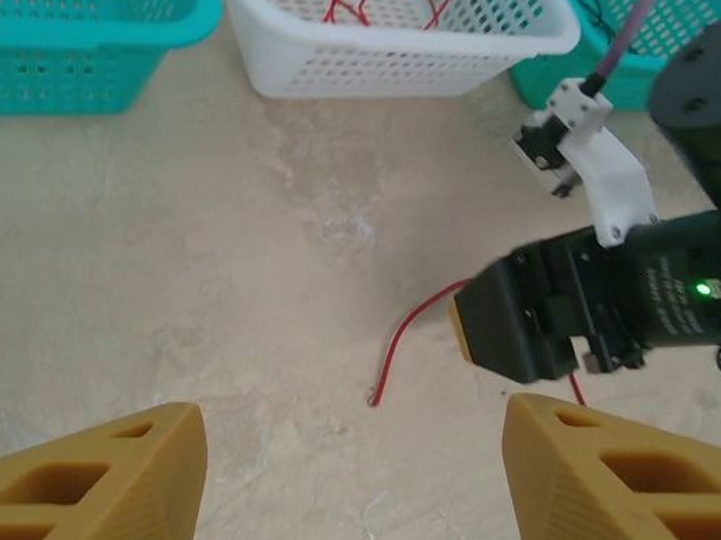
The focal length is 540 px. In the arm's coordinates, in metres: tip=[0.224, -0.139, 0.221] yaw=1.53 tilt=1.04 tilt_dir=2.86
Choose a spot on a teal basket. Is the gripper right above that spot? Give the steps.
Teal basket: at (49, 0)
Where the gripper would land: (182, 498)
Error right in the picture ≈ -0.135 m
Error up in the picture ≈ 0.292 m
Picture right, in the arm's axes = (cos(yaw), sin(yaw)) = (cos(1.53), sin(1.53)) = (0.041, 0.999)
Picture up, in the arm's axes = (-sin(yaw), cos(yaw)) = (-0.999, 0.041)
Move = error right × picture right + error up × picture up = -0.135 × (0.041, 0.999) + 0.292 × (-0.999, 0.041) = (-0.297, -0.123) m
New position = tip + move = (0.224, -0.139) + (-0.297, -0.123) = (-0.073, -0.262) m
Length of the move = √((-0.297)² + (-0.123)²) = 0.321 m
Lined up (within 0.02 m)? 0.321 ≥ 0.02, so no
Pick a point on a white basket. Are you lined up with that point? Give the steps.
White basket: at (510, 14)
Where the gripper would land: (182, 498)
Error right in the picture ≈ 0.195 m
Error up in the picture ≈ 0.353 m
Picture right, in the arm's axes = (cos(yaw), sin(yaw)) = (cos(1.53), sin(1.53)) = (0.041, 0.999)
Picture up, in the arm's axes = (-sin(yaw), cos(yaw)) = (-0.999, 0.041)
Move = error right × picture right + error up × picture up = 0.195 × (0.041, 0.999) + 0.353 × (-0.999, 0.041) = (-0.345, 0.209) m
New position = tip + move = (0.224, -0.139) + (-0.345, 0.209) = (-0.121, 0.070) m
Length of the move = √((-0.345)² + 0.209²) = 0.403 m
Lined up (within 0.02 m)? 0.403 ≥ 0.02, so no
